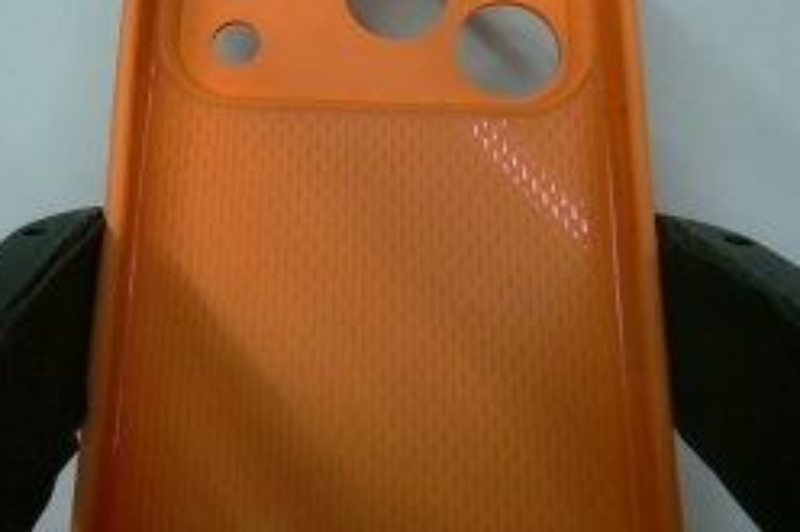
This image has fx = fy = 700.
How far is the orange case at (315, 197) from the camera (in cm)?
8.7
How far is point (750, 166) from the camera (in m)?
0.123
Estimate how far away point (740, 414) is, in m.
0.072
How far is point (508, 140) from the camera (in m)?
0.094
